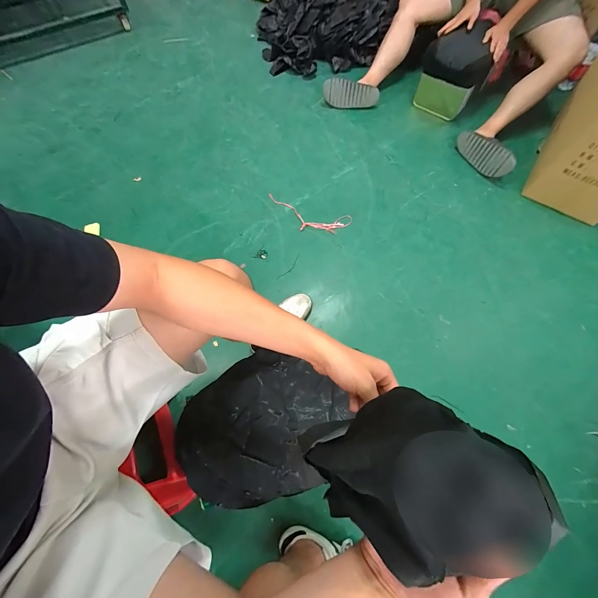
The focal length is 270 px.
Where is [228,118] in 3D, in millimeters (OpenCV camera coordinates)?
(-362, -932, 1415)

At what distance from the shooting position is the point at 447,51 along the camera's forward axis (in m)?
1.277

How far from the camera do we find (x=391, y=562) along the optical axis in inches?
9.13

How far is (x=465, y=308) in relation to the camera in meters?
0.983

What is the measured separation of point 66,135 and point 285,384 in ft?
5.671

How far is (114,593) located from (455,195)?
4.851 ft

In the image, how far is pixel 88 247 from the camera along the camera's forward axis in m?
0.276

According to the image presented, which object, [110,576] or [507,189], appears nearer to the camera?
[110,576]

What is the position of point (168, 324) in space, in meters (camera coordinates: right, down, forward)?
(-0.199, 0.038, 0.418)

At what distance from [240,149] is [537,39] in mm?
1391

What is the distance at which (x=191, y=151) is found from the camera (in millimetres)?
1304

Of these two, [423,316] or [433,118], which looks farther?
[433,118]

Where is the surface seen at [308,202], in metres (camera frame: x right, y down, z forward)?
(0.042, -0.411, 1.172)

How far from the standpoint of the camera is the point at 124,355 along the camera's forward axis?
418 millimetres

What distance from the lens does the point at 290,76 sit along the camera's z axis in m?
1.507

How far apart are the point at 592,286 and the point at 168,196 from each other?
170.2 centimetres

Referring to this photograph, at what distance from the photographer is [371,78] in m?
1.423

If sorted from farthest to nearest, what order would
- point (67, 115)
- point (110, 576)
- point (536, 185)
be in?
point (67, 115) → point (536, 185) → point (110, 576)

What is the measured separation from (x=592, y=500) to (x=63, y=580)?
1.186 m

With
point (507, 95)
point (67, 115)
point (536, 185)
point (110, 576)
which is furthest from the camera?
point (67, 115)

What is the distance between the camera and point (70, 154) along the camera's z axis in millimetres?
1355

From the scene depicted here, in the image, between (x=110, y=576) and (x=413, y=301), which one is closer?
(x=110, y=576)

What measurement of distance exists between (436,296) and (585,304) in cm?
53.0
